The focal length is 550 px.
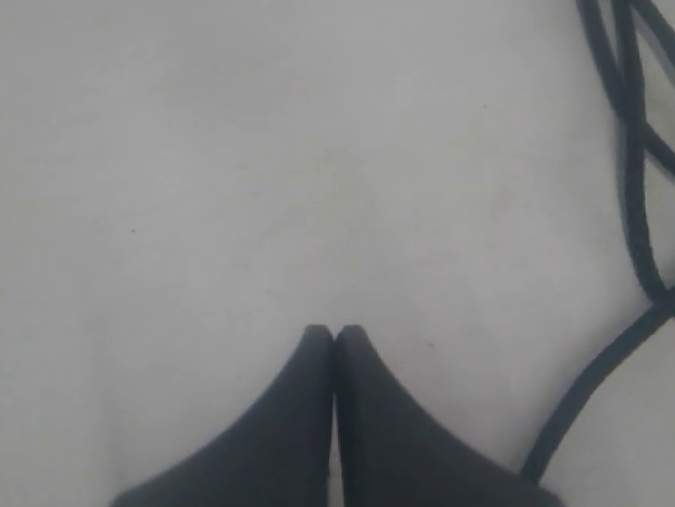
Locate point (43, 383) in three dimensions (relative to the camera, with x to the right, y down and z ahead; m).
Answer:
(-0.108, 0.048, 0.206)

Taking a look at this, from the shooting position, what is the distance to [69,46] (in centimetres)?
25.5

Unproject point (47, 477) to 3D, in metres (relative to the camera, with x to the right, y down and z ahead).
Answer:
(-0.101, 0.078, 0.196)

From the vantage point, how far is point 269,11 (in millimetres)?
257

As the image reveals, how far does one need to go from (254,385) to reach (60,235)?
0.333 ft

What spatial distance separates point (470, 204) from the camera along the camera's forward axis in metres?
0.221

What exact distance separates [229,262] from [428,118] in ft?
0.343

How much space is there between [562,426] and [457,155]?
11.0 cm

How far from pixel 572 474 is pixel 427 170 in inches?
4.81

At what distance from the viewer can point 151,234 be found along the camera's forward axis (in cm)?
22.3

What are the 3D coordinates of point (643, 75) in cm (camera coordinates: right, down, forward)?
(13.2, -7.7, 23.5)

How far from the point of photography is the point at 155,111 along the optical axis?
24.2cm

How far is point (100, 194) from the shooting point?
23.0cm

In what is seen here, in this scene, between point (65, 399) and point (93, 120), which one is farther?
point (93, 120)

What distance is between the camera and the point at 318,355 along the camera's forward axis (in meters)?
0.101

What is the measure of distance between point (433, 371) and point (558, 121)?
0.119 m

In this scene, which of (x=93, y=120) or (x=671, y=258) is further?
(x=93, y=120)

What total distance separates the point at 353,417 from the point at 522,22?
22.6cm

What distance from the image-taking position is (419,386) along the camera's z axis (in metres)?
0.200

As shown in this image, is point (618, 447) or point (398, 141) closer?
point (618, 447)

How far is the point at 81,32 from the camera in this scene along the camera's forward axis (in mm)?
257
